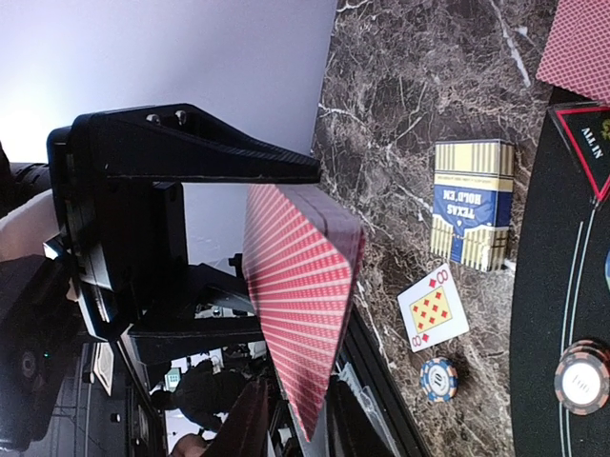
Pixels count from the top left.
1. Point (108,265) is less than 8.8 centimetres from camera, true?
no
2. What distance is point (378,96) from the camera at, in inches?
around 13.6 inches
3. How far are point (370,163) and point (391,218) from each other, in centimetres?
around 7.8 centimetres
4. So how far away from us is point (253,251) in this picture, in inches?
around 5.9 inches
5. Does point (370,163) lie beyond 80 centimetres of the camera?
no
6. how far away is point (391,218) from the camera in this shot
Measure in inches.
around 13.4 inches
